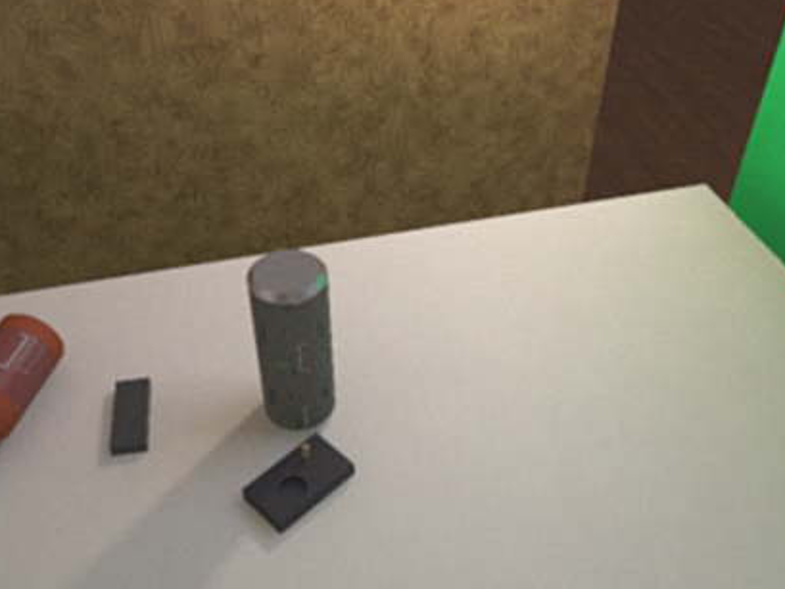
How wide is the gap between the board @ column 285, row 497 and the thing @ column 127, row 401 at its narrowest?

83 millimetres.

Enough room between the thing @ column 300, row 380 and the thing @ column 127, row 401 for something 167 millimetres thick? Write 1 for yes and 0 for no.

0

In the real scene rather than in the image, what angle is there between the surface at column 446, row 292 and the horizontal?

0°.

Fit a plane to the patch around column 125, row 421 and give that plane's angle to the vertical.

90°.

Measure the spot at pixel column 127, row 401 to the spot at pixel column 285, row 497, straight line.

149 millimetres.

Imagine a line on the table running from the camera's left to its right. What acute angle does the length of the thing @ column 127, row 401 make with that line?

80°.

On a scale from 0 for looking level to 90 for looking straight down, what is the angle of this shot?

42°.

